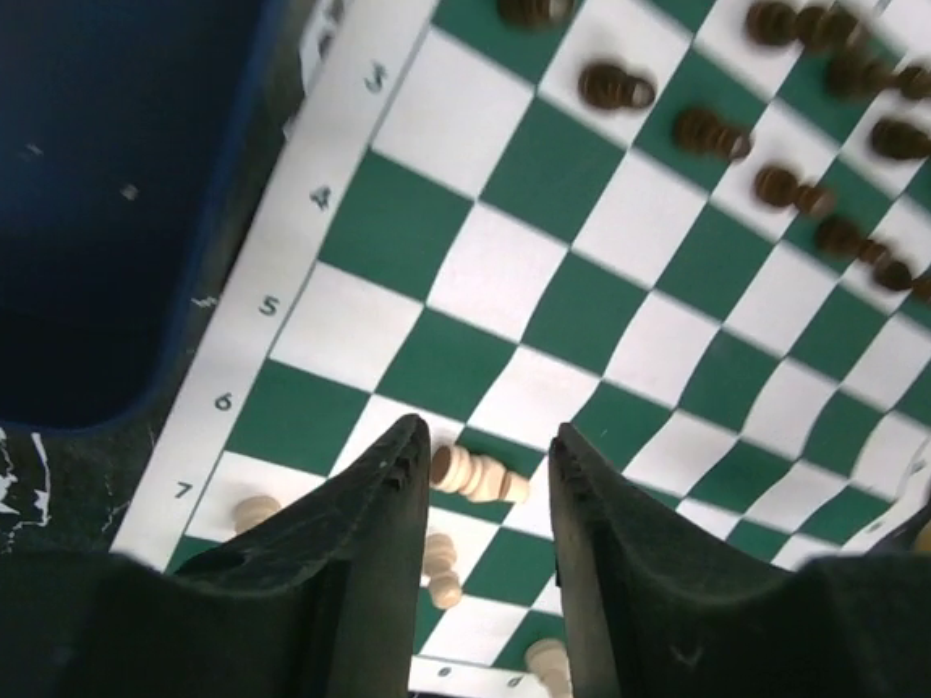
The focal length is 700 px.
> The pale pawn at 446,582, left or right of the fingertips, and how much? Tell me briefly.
Taken left-right from the claw, the pale pawn at 446,582 is located 18 mm left.
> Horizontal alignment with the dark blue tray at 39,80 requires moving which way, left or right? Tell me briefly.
To center on the dark blue tray at 39,80, the arm must translate left.
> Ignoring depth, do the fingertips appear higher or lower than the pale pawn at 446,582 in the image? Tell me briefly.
The fingertips are higher in the image.
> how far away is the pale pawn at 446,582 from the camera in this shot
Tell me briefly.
In camera coordinates, the pale pawn at 446,582 has a depth of 272 mm.
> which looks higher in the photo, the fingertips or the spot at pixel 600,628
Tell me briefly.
The fingertips are higher in the photo.
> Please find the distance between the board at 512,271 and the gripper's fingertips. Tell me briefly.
The straight-line distance between the gripper tips and the board at 512,271 is 93 mm.
